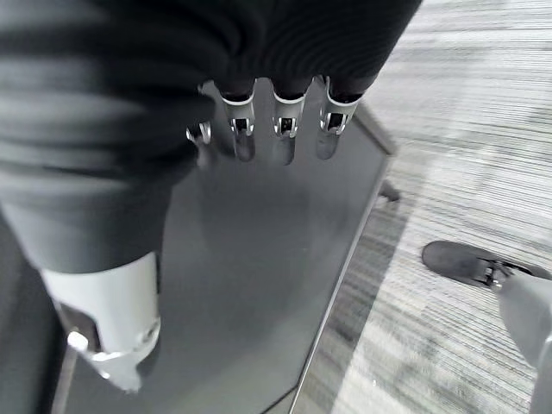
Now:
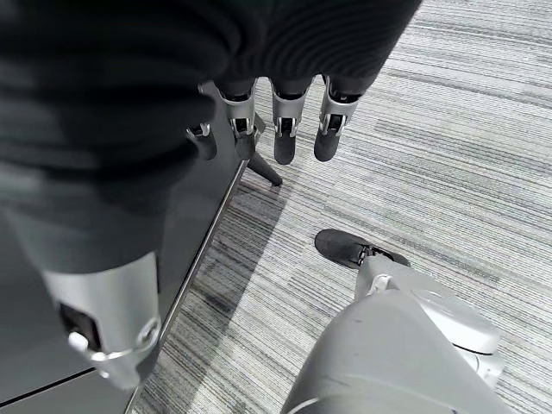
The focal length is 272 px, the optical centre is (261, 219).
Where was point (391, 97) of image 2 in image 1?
[544, 77]
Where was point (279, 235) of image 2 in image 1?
[404, 256]
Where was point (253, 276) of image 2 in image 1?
[375, 303]
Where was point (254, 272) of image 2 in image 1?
[377, 298]
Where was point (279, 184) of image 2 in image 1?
[398, 198]
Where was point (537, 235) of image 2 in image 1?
out of view
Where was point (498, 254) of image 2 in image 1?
out of view
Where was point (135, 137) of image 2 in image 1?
on the gripper
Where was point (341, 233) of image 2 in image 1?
[493, 254]
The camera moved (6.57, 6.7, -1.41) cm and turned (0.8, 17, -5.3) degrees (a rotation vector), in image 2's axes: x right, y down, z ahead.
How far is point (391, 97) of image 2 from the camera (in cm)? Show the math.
In image 1: (544, 77)
Lens distortion: too large to triangulate
Depth by eye ~ 58.8 cm
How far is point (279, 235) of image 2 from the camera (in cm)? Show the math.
In image 1: (404, 256)
Lens distortion: small
Corrected for the turn = (404, 256) rotated by (-0.8, -17, 5.3) degrees = (309, 264)
Shift in x = 309 - 279 = 30 px
Pixels from centre = 309 - 261 = 48 px
Depth = (focal length * move right - pixels from centre * move ahead) / shift = (272 * 6.57 - 48 * (-1.41)) / 30 = (1787.04 - (-67.68)) / 30 = 1854.72 / 30 = 61.8 cm
